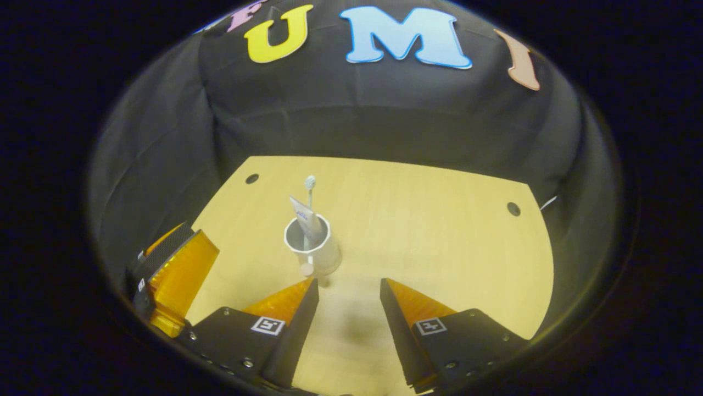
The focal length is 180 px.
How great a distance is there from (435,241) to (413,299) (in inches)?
10.98

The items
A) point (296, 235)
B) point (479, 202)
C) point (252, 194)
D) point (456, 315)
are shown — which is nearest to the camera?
point (456, 315)

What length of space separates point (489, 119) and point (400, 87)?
0.935ft

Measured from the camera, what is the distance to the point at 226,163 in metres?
0.761

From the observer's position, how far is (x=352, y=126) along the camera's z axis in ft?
1.758

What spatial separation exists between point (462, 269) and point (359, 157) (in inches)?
20.49

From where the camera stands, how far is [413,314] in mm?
83

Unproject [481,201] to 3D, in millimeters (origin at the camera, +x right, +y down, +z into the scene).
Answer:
(363, -6, 404)

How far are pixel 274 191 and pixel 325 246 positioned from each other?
33.1 centimetres

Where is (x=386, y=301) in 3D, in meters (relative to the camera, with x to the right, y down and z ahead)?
(0.029, 0.094, 0.127)

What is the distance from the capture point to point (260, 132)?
24.81 inches

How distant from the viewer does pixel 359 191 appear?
0.471 meters

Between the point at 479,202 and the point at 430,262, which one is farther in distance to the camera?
the point at 479,202

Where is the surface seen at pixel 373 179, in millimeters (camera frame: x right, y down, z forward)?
(60, -78, 503)

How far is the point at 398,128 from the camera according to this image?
19.47 inches

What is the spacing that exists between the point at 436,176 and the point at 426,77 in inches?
13.40

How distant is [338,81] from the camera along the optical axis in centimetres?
42.1

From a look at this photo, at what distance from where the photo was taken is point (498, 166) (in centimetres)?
44.9

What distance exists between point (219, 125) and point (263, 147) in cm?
33.6

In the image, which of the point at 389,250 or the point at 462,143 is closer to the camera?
the point at 389,250

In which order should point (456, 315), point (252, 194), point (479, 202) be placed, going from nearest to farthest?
point (456, 315), point (479, 202), point (252, 194)

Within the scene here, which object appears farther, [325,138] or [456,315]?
[325,138]

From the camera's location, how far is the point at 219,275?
312 millimetres
